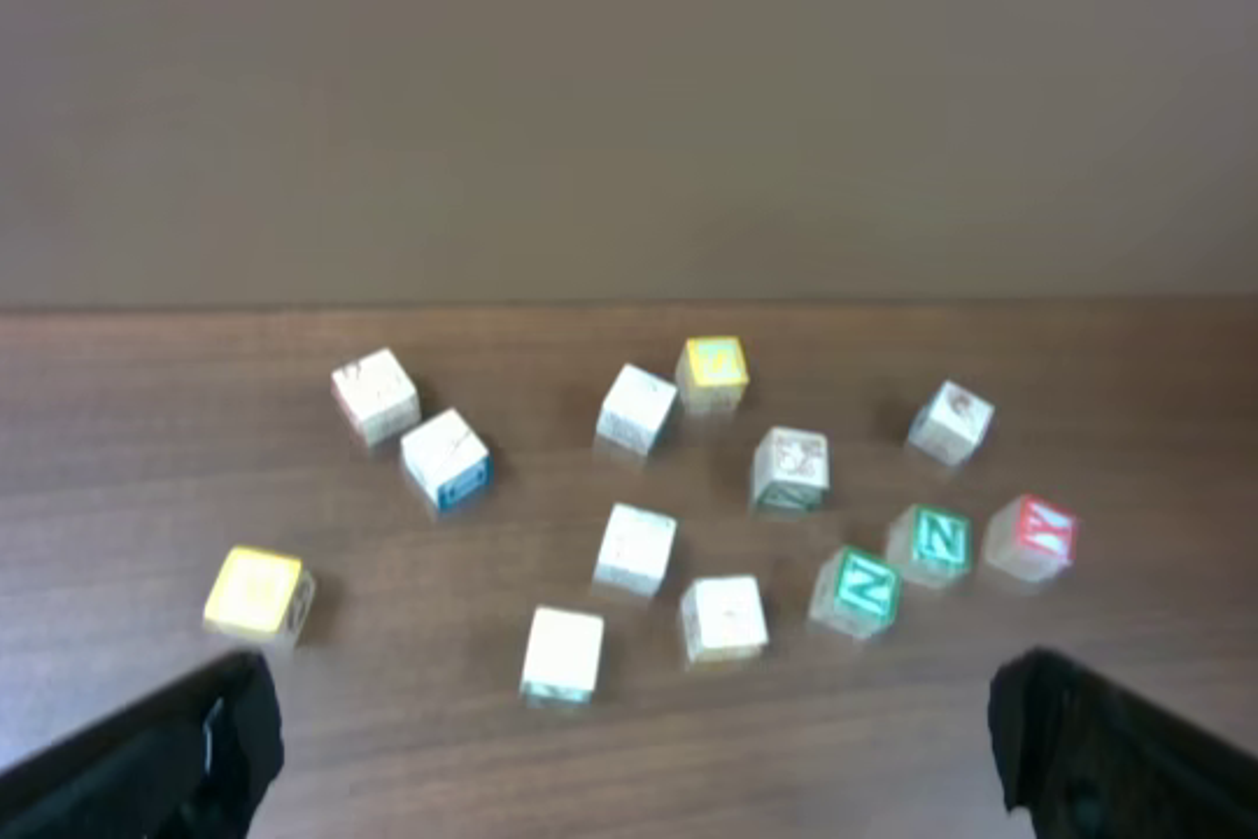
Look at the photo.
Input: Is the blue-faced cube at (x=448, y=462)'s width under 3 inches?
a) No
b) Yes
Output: b
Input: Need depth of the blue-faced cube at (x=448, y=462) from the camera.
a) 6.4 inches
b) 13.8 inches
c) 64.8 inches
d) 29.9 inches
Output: b
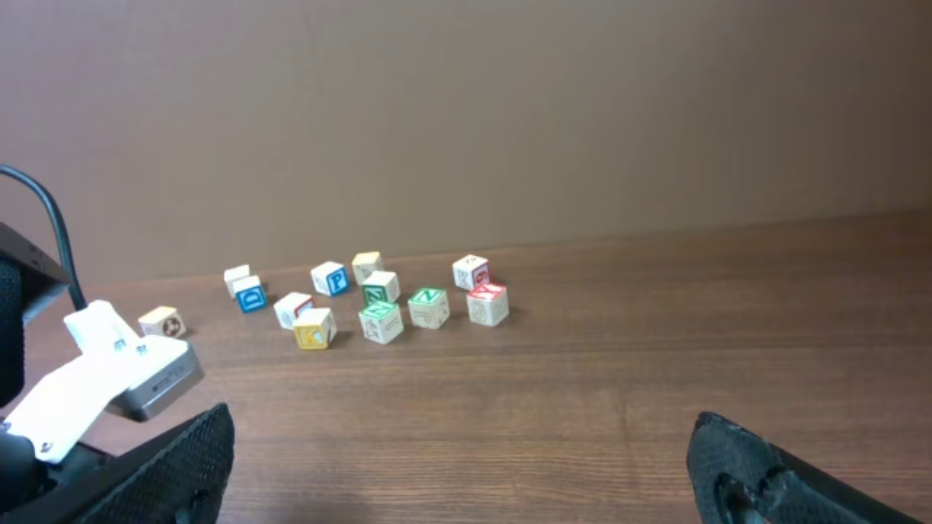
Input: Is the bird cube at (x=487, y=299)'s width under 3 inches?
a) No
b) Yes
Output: b
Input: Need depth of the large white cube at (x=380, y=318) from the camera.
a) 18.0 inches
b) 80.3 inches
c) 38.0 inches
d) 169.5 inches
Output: a
